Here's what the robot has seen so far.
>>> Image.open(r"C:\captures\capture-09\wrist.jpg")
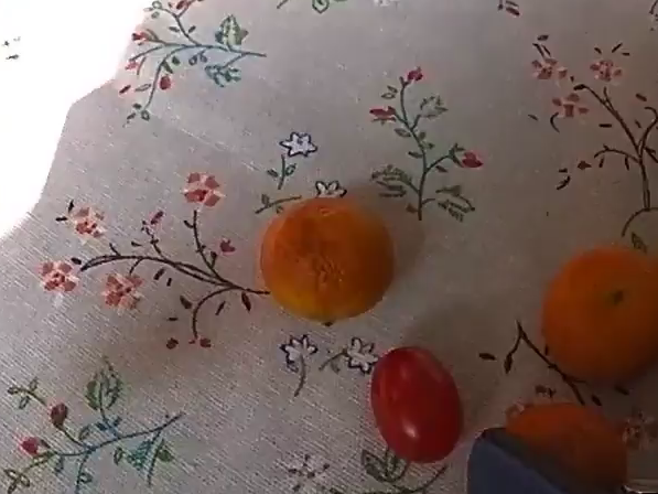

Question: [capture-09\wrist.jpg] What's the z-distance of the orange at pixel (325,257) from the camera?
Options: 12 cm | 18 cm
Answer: 18 cm

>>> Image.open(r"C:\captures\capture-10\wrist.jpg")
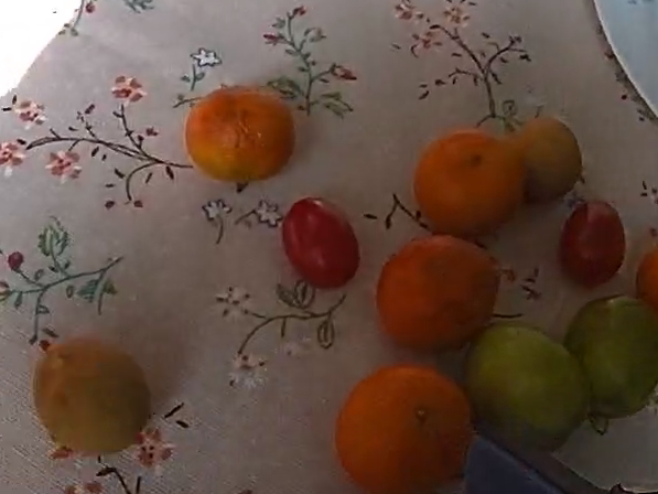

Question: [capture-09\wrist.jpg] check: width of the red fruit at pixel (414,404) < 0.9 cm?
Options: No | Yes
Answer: No

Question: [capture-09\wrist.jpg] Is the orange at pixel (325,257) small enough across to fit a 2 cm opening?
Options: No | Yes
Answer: No

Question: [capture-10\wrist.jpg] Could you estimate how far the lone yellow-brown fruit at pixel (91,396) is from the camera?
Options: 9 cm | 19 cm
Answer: 19 cm

